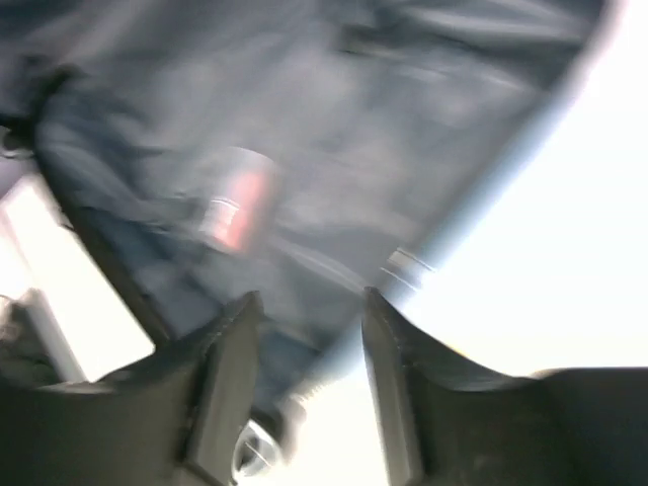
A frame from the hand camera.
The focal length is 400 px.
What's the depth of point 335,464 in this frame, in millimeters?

~341 millimeters

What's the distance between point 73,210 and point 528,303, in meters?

~0.405 meters

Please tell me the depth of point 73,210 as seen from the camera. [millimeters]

~361 millimeters

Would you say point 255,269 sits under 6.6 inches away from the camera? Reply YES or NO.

NO

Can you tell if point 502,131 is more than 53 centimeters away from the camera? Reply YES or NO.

NO

